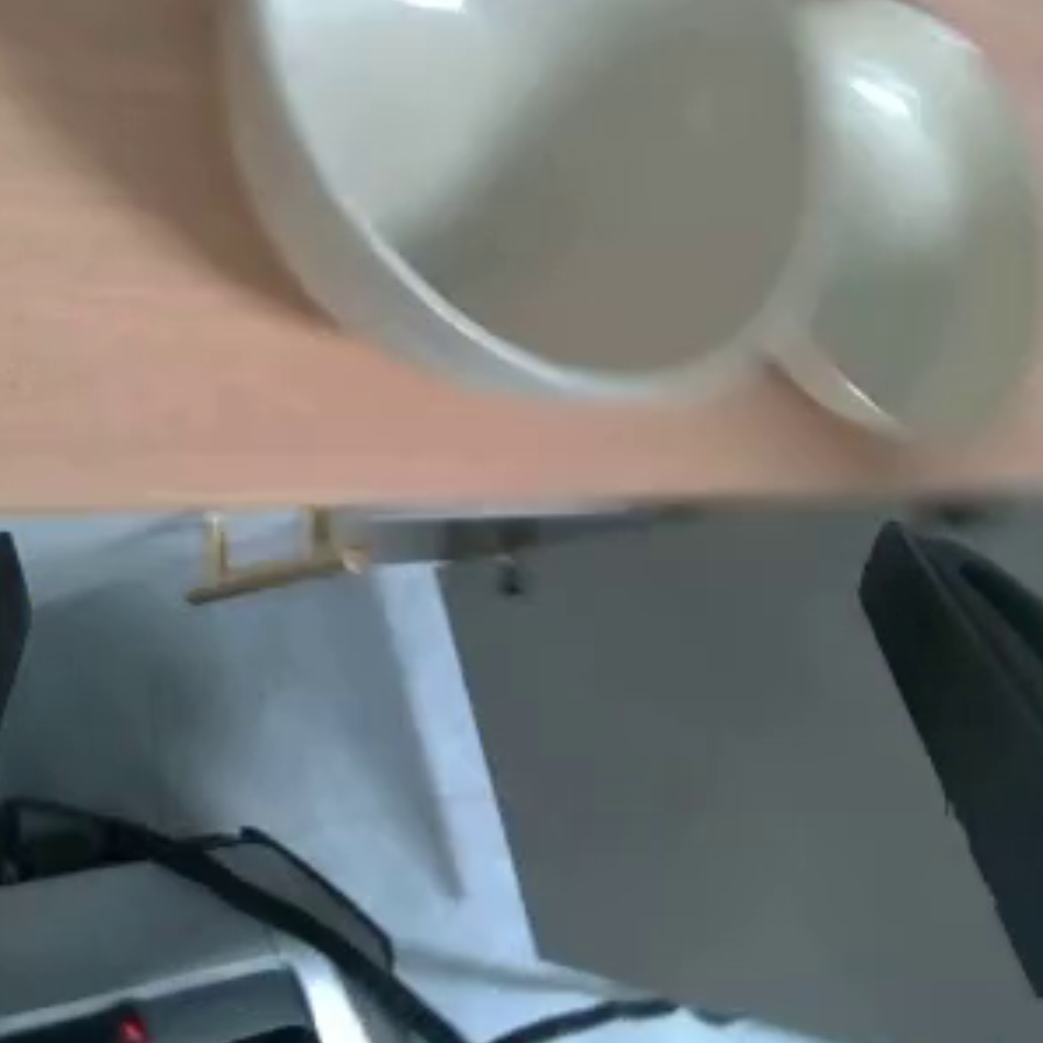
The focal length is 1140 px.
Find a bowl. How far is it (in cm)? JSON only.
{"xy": [523, 134], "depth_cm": 28.7}
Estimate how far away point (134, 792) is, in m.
1.017
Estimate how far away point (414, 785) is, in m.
1.173
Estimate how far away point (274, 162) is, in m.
0.219
